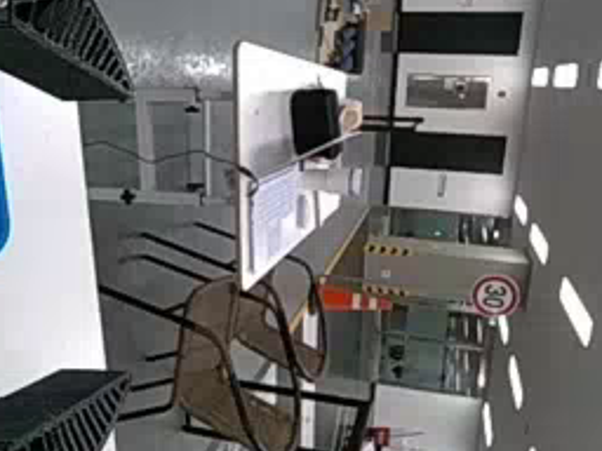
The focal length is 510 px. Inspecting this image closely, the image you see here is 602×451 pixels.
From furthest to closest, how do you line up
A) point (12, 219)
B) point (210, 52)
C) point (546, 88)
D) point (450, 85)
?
point (450, 85)
point (546, 88)
point (210, 52)
point (12, 219)

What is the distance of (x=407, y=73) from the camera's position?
9504 mm

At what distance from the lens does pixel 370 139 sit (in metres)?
8.937

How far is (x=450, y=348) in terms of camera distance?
34.683 feet

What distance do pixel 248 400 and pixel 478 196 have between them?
8993 mm

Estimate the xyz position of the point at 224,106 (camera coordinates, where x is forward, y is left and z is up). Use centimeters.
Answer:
(274.7, 40.7, 63.5)

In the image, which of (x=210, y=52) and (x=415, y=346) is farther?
(x=415, y=346)

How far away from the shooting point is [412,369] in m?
10.733

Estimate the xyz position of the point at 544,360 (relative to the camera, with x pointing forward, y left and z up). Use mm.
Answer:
(6334, -3099, -1726)

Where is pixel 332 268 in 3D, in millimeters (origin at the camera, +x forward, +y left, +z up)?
(6469, -406, -556)

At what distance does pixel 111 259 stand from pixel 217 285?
44.9 cm

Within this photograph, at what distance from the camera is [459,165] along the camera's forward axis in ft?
32.327

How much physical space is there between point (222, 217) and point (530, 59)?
317.38 inches

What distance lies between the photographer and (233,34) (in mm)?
2884

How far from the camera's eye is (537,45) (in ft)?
28.412

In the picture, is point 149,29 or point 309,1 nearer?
point 149,29

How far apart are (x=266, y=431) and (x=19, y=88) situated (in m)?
1.517

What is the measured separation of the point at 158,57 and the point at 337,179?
102.8 centimetres

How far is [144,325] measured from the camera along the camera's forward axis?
2174mm

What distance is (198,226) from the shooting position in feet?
8.371

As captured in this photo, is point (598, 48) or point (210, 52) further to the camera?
point (598, 48)

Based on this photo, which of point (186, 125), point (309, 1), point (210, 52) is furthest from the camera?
point (309, 1)

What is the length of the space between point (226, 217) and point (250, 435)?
61.31 inches
